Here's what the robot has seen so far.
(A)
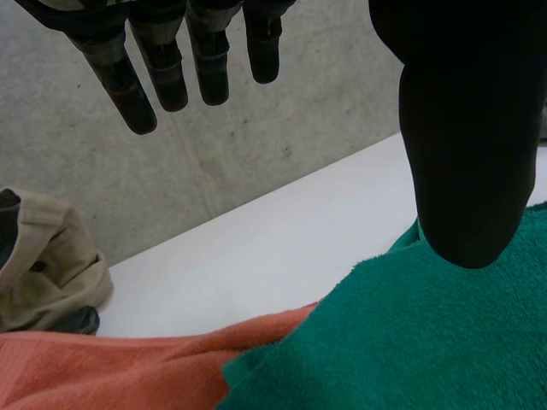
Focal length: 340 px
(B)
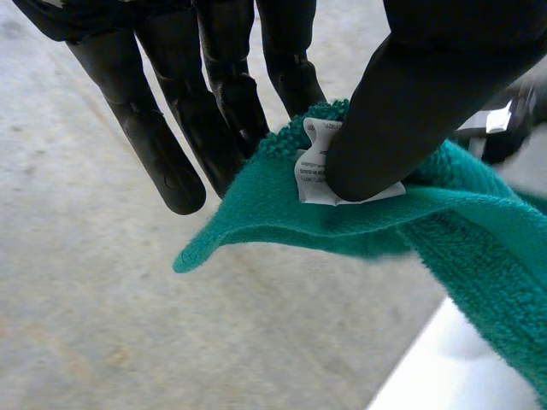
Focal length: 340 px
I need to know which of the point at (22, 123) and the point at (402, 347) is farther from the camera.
It's the point at (402, 347).
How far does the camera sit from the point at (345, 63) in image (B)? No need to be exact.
Maybe 93 cm.
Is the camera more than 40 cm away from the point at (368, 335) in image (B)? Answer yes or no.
yes
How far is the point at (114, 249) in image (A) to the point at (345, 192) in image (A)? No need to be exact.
About 46 cm apart.
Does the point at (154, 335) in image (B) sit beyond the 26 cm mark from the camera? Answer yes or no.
yes
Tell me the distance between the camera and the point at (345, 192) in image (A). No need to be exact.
About 64 cm.
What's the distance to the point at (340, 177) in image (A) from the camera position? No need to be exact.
The point at (340, 177) in image (A) sits about 73 cm away.
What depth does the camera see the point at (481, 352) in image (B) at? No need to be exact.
58 cm or so.
